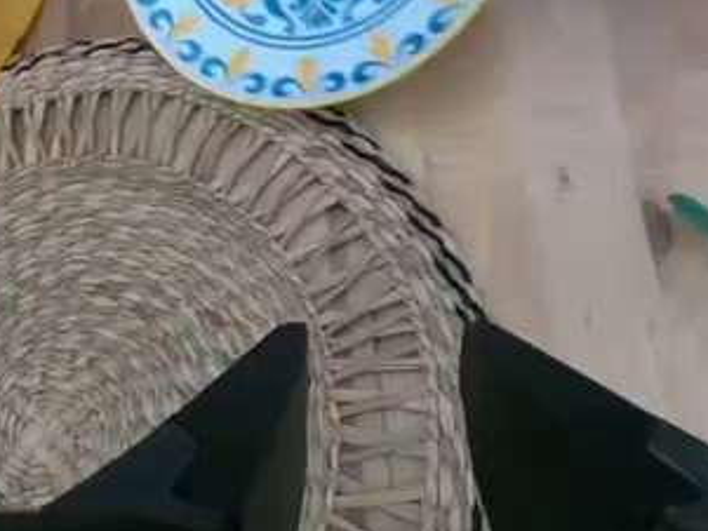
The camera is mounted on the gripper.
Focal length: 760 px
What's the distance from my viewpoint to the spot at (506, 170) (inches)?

Roughly 13.1 inches.

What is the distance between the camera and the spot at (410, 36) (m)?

Roughly 0.305 metres.

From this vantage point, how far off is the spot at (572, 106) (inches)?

Roughly 13.3 inches.

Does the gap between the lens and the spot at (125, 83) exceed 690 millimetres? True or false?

False.

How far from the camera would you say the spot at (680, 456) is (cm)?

Roughly 6.9 centimetres.

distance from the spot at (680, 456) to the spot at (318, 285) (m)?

Roughly 0.261 metres.

